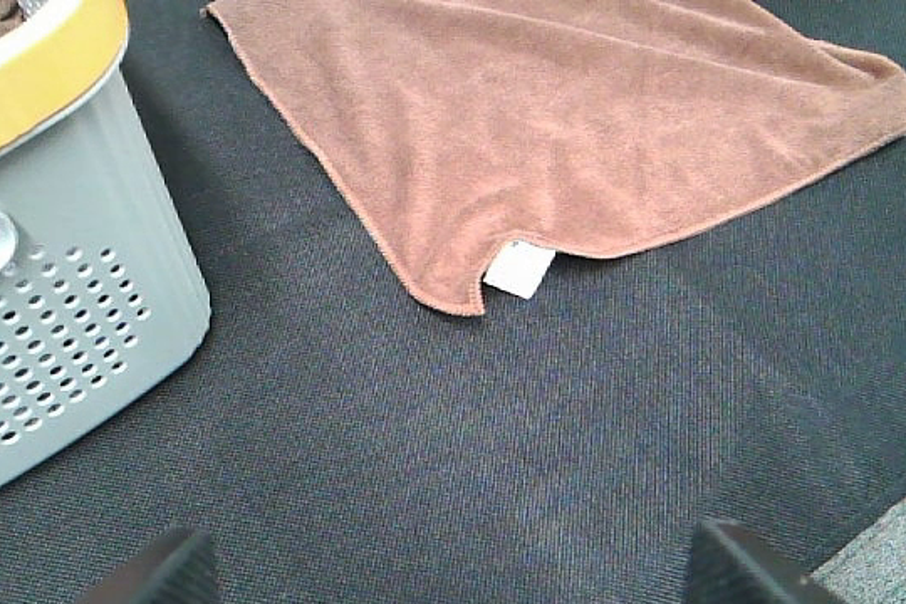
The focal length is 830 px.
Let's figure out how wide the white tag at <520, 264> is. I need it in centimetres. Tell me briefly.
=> 2.6 cm
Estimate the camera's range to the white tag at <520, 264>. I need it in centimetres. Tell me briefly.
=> Looks like 42.5 cm.
